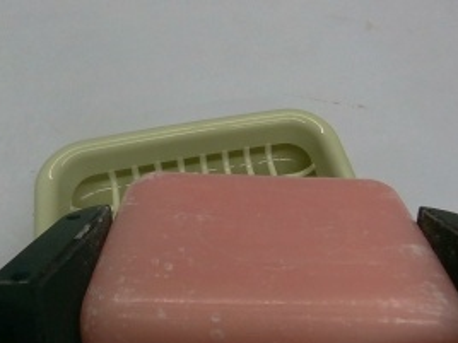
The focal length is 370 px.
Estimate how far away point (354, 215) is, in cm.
8.7
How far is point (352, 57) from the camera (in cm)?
22.2
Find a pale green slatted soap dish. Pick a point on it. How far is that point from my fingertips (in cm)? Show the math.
Where the fingertips would meet: at (257, 229), depth ≈ 11.4 cm
Pale green slatted soap dish: at (195, 154), depth ≈ 16.0 cm
Ahead = object depth − fingertip depth = 16.0 − 11.4 = 4.6 cm
Right of the fingertips ≈ -2.3 cm
Down from the fingertips ≈ -2.9 cm
Straight-line distance = √(ahead² + right² + down²) = √(4.6² + (-2.3)² + (-2.9)²) = 5.9 cm
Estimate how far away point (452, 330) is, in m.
0.068
